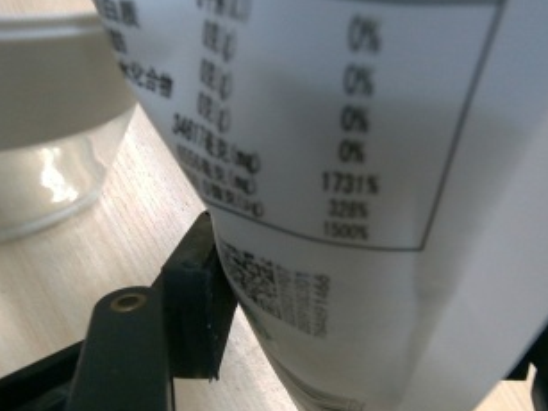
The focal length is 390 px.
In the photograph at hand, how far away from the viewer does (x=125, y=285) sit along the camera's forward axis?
15.4cm

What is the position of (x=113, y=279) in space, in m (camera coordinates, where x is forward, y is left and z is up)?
(0.153, 0.061, -0.028)

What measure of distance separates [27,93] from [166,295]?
0.148 feet

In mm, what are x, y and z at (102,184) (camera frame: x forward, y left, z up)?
(163, 69, 8)

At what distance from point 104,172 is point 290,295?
5.06 inches

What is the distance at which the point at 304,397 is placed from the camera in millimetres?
86

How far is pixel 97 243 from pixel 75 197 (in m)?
0.019

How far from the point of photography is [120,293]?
7.4cm

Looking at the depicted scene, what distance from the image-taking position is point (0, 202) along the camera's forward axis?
142 millimetres

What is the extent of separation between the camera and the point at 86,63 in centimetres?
7.5

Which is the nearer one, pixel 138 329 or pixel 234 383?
pixel 138 329

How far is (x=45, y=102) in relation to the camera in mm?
79

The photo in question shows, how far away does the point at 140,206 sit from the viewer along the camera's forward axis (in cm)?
16.9

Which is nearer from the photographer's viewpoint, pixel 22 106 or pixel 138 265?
pixel 22 106

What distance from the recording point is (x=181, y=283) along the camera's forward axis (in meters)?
0.073

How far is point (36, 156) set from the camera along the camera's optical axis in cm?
15.3

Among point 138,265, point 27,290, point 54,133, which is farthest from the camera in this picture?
point 138,265

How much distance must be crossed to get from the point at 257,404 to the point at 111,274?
79 mm

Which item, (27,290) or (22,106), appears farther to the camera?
(27,290)

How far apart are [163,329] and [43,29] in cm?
5.2

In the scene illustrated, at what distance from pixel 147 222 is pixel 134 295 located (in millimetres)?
99

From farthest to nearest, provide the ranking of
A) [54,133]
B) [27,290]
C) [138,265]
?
[138,265] > [27,290] > [54,133]

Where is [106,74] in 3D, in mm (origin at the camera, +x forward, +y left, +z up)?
(82, 34, 27)
